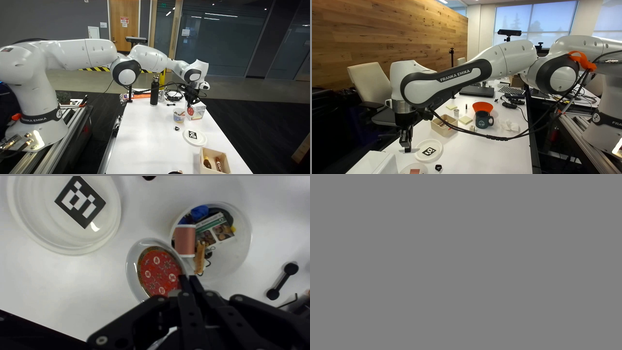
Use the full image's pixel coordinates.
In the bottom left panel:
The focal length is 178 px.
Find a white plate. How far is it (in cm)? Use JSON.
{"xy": [49, 231], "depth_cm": 27.1}
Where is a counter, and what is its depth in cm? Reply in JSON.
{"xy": [97, 284], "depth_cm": 32.5}
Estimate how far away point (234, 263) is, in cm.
34.2
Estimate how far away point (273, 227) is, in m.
0.323
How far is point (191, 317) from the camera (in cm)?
9.4
